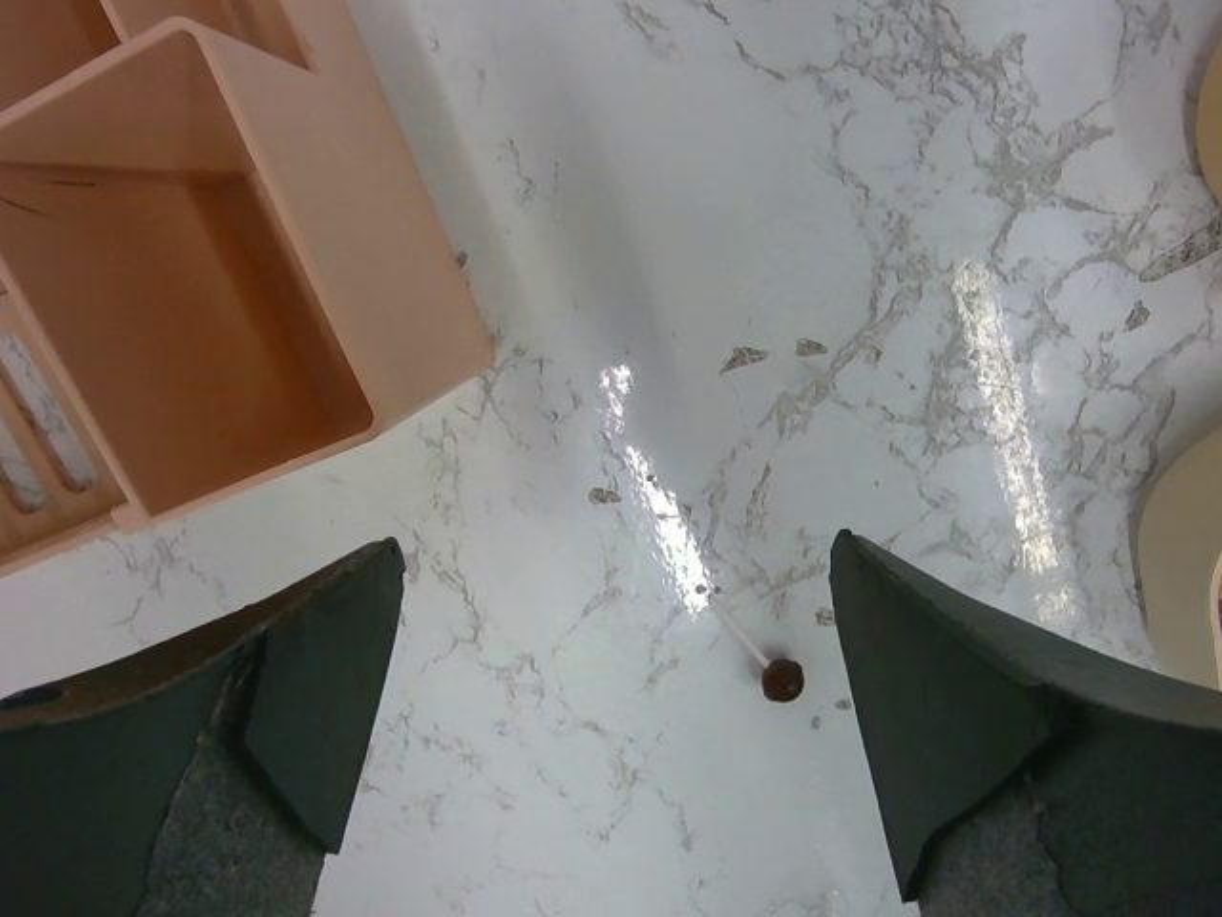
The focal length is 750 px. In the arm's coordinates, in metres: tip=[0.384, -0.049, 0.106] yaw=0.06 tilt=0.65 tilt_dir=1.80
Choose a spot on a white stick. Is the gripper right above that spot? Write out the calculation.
White stick: at (722, 616)
Where the gripper would land: (656, 450)
Gap right in the picture ≈ 0.023 m
Gap up in the picture ≈ -0.057 m
Picture right, in the arm's axes = (cos(yaw), sin(yaw)) = (cos(0.06), sin(0.06)) = (0.998, 0.060)
Picture up, in the arm's axes = (-sin(yaw), cos(yaw)) = (-0.060, 0.998)
Move = gap right × picture right + gap up × picture up = 0.023 × (0.998, 0.060) + (-0.057) × (-0.060, 0.998) = (0.026, -0.056) m
Goal = tip + move = (0.384, -0.049) + (0.026, -0.056) = (0.410, -0.105) m
Distance to move = √(0.026² + (-0.056)²) = 0.062 m
Lined up (within 0.02 m)? 0.062 ≥ 0.02, so no
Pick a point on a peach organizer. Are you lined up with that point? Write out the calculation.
Peach organizer: at (235, 297)
Where the gripper would land: (656, 450)
Gap right in the picture ≈ -0.123 m
Gap up in the picture ≈ 0.050 m
Picture right, in the arm's axes = (cos(yaw), sin(yaw)) = (cos(0.06), sin(0.06)) = (0.998, 0.060)
Picture up, in the arm's axes = (-sin(yaw), cos(yaw)) = (-0.060, 0.998)
Move = gap right × picture right + gap up × picture up = -0.123 × (0.998, 0.060) + 0.050 × (-0.060, 0.998) = (-0.126, 0.043) m
Goal = tip + move = (0.384, -0.049) + (-0.126, 0.043) = (0.258, -0.006) m
Distance to move = √((-0.126)² + 0.043²) = 0.133 m
Lined up (within 0.02 m)? 0.133 ≥ 0.02, so no
